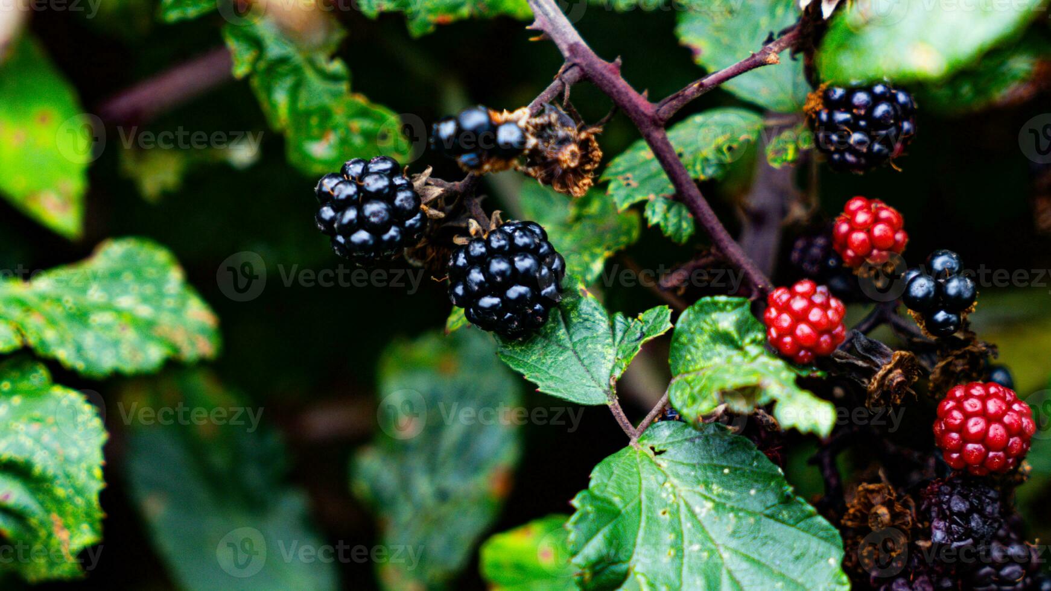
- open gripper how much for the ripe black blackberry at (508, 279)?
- 1.7 centimeters.
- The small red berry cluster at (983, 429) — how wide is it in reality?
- 1.5 centimeters.
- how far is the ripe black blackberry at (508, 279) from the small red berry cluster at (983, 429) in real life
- 7.6 centimeters.
